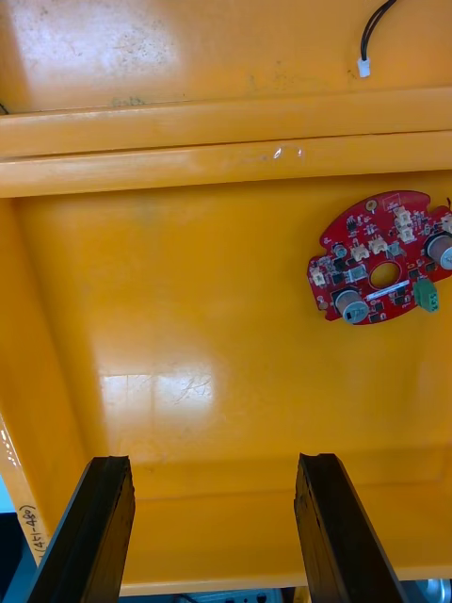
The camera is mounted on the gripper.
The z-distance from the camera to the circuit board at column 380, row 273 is 23.5 cm.
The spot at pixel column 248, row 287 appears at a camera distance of 24.2 cm.
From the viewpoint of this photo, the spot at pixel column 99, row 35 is 18.7 cm away.
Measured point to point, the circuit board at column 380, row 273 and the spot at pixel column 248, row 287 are 8.5 cm apart.
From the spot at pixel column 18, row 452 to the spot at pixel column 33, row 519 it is 5.8 cm.
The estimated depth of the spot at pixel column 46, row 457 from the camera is 24.3 cm.
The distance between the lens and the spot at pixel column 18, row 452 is 21.5 cm.
